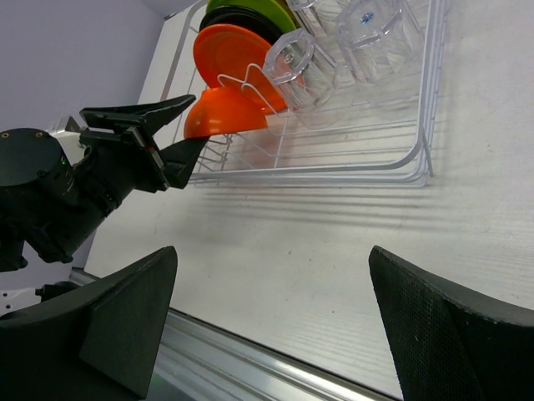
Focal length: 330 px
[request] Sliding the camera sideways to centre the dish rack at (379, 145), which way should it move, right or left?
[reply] Right.
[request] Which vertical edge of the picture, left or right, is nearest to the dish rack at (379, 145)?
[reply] Right.
